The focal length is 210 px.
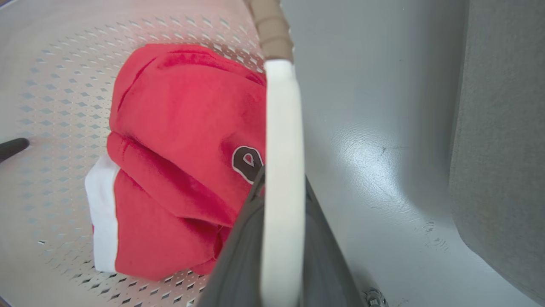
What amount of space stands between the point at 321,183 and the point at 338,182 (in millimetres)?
31

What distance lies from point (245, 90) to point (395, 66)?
0.316 m

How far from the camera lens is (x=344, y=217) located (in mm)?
371

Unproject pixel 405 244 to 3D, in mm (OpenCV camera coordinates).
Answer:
(221, 153, 341)

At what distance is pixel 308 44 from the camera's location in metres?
0.394

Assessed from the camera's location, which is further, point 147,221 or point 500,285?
point 500,285

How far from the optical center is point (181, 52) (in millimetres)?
184

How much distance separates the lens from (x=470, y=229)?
0.206 metres

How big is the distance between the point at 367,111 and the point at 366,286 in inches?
11.95

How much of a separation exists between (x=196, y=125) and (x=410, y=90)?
1.161 feet

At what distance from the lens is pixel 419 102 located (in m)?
0.340

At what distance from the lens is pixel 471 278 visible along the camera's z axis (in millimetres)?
310

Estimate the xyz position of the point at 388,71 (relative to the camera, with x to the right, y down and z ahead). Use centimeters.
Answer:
(19.9, -14.0, 35.6)

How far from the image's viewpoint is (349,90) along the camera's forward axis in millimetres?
374

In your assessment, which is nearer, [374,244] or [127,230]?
[127,230]

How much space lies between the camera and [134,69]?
0.184 m

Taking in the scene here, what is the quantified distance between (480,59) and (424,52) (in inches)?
5.50

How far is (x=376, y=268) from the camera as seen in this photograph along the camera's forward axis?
353 mm

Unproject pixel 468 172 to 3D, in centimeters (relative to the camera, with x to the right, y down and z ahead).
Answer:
(20.9, 2.1, 21.5)

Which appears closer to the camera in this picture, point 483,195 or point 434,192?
point 483,195

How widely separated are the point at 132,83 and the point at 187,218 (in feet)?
0.420
